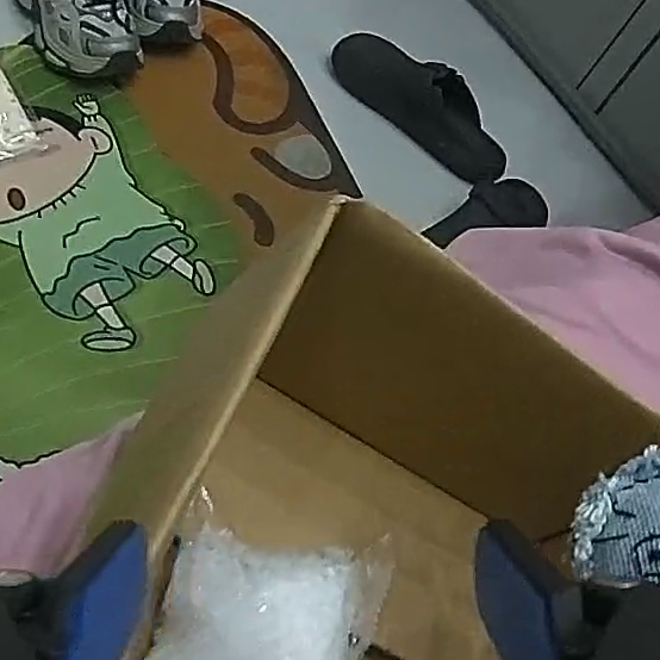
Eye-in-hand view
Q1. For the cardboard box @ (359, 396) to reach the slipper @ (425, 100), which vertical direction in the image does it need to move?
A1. up

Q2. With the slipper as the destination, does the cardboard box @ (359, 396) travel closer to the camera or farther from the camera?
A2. farther

